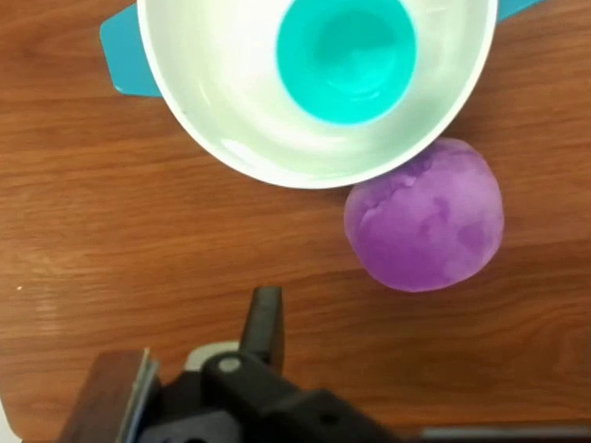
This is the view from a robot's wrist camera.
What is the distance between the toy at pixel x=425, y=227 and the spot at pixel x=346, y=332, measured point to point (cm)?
10.0cm
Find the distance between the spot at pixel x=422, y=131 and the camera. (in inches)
8.4in
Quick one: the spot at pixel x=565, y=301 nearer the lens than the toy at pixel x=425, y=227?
no
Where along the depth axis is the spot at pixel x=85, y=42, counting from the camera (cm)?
28.4cm
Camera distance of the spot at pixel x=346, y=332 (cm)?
29.8cm
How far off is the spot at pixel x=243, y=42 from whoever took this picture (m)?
0.266m
